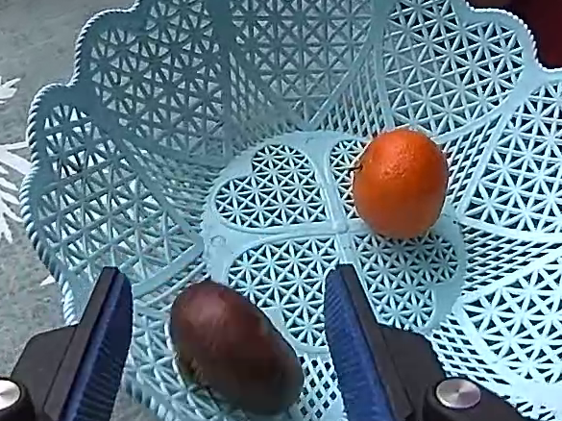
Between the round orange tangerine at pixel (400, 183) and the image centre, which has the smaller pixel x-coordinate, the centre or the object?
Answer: the centre
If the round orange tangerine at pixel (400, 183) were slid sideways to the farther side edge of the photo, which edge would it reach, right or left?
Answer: left
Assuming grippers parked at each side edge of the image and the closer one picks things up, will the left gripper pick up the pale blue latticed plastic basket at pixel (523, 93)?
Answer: no
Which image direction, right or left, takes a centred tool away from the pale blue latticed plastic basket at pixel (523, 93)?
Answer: left
